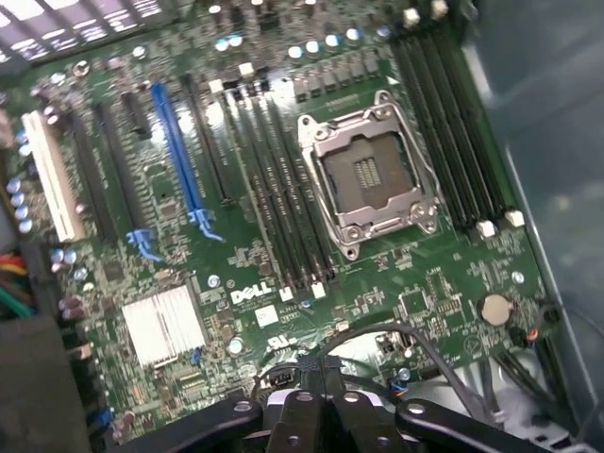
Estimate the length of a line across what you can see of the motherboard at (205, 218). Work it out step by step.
Physical span ≈ 31.1 cm
Edges: (48, 264), (492, 136)
Span in pixels = √((492 − 48)² + (264 − 136)²) = 462 px
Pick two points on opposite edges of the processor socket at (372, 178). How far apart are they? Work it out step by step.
Physical span ≈ 8.3 cm
Edges: (350, 114), (390, 231)
Span in pixels = √((390 − 350)² + (231 − 114)²) = 124 px
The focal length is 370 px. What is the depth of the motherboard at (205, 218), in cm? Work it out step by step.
Distance = focal length × physical span / span in pixels = 370 × 31.1 / 462 = 24.9 cm
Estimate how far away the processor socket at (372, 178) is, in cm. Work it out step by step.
Distance = focal length × physical span / span in pixels = 370 × 8.3 / 124 = 24.8 cm
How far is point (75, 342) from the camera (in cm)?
24.2
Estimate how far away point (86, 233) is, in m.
0.247
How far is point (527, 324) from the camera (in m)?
0.250
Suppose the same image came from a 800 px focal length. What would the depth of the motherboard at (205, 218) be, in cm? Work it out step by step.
Distance = focal length × physical span / span in pixels = 800 × 31.1 / 462 = 53.9 cm
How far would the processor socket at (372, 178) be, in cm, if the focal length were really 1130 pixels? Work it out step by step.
Distance = focal length × physical span / span in pixels = 1130 × 8.3 / 124 = 75.6 cm
